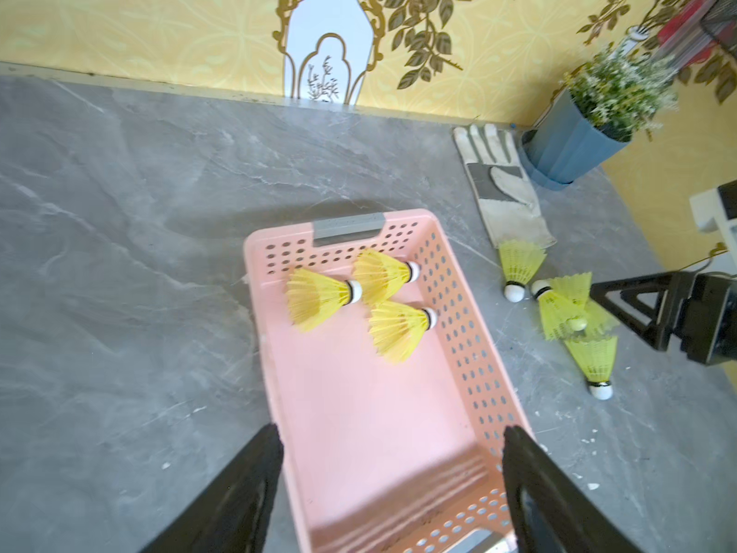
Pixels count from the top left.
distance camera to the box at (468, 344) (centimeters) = 34
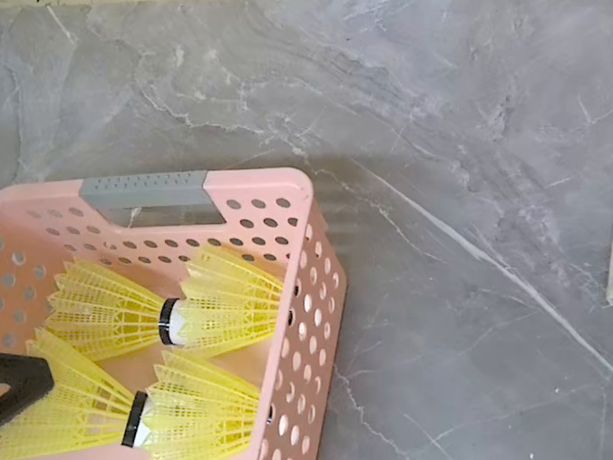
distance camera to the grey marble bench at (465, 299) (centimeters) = 34
